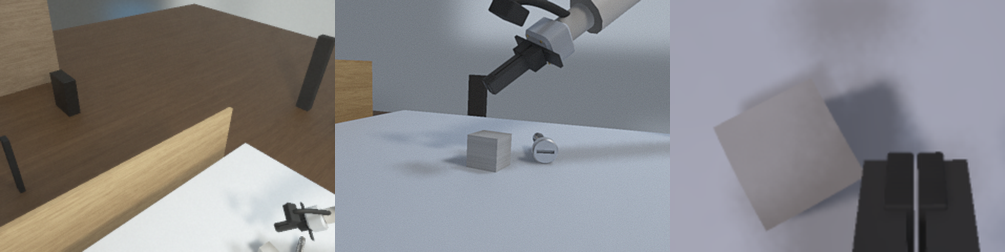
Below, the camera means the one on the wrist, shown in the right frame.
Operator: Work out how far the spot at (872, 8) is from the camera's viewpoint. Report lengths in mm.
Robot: About 219 mm.
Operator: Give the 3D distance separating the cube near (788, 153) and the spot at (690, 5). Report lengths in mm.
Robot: About 118 mm.
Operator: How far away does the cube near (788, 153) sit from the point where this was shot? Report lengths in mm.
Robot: About 154 mm.
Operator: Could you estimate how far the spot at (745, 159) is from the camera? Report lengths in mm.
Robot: About 152 mm.
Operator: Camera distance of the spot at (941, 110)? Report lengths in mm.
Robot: About 211 mm.
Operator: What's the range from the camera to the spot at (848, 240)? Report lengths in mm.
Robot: About 194 mm.
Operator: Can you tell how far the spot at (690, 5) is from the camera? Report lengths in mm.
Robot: About 209 mm.
